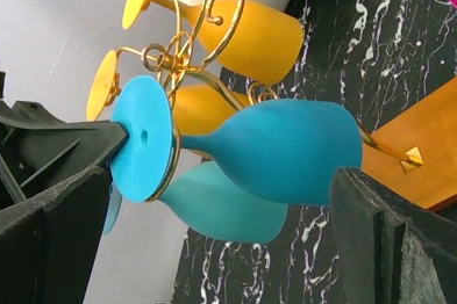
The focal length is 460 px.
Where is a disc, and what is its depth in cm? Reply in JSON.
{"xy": [141, 165], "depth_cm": 26.9}
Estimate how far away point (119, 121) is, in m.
0.29
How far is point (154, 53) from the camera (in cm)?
92.7
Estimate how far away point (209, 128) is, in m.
0.47
